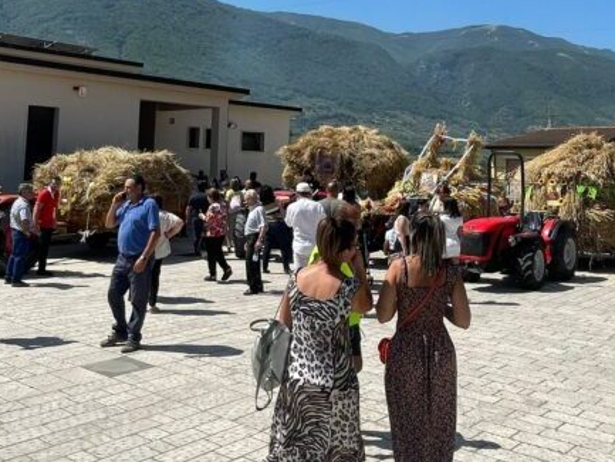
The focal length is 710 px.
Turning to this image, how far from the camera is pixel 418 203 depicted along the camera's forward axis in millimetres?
11744

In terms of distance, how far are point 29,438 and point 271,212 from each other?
25.1ft

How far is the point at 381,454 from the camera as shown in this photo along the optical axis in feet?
15.3

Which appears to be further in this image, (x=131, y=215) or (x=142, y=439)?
(x=131, y=215)

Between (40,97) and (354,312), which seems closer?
(354,312)

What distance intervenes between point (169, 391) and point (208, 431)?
3.39 ft

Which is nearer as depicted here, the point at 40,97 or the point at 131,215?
the point at 131,215

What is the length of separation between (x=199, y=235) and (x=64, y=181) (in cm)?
312

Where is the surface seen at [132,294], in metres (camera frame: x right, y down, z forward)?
(-1.77, 0.65, 7.23)

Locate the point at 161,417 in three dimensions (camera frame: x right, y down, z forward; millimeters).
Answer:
(-1095, 1393, 5332)

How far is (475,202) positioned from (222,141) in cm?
1059

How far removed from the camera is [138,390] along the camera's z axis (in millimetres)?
6006

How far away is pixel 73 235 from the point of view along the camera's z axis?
15.1 m

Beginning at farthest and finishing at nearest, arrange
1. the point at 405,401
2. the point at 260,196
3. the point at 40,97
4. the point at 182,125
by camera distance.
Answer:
the point at 182,125, the point at 40,97, the point at 260,196, the point at 405,401

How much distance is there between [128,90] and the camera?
775 inches

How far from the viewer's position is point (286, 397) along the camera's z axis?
3468 millimetres

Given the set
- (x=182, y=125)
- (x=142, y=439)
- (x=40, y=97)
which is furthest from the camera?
(x=182, y=125)

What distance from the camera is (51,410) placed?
5.45m

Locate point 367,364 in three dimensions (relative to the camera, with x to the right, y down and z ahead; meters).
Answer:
(0.59, 1.31, 7.00)

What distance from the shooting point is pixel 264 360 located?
11.9 feet

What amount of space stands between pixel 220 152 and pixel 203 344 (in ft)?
54.0

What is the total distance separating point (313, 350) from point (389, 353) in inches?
15.5

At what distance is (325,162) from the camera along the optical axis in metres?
17.6
